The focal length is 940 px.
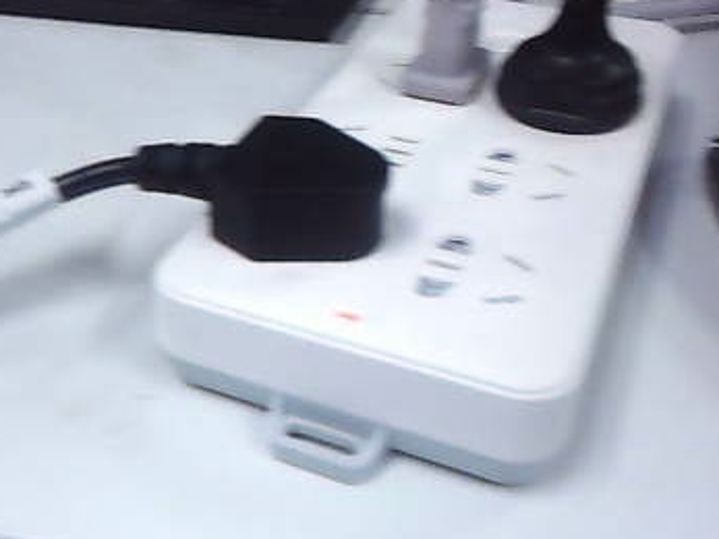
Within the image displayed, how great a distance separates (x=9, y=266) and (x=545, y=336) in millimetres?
141

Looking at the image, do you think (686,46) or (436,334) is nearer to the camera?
(436,334)

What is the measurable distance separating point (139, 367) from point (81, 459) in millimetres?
29

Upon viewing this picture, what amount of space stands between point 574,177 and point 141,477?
5.02 inches

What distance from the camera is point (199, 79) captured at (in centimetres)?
33.7

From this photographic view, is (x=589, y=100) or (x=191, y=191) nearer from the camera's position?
(x=191, y=191)

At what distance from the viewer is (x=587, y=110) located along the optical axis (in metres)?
0.25

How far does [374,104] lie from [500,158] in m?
0.04

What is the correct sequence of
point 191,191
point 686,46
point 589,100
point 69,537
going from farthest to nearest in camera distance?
point 686,46 → point 589,100 → point 191,191 → point 69,537

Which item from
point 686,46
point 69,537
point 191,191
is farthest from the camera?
point 686,46

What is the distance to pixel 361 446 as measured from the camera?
0.653ft

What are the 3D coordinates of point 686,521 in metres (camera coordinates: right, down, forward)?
(0.065, 0.050, 0.197)

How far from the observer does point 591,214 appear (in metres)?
0.23

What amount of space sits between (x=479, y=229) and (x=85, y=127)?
15.1 cm

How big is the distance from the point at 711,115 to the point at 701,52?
0.166 feet

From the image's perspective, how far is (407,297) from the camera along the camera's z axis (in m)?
0.20

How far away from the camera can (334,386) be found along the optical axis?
7.65 inches

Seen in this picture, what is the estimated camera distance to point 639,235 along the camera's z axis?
0.27 metres

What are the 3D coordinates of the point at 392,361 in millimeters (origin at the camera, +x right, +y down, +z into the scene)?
(6, 18, 187)

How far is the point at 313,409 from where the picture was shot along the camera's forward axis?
20.1cm

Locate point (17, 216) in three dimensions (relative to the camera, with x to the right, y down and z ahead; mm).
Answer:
(-82, -13, 218)

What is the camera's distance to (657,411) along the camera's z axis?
22.0cm
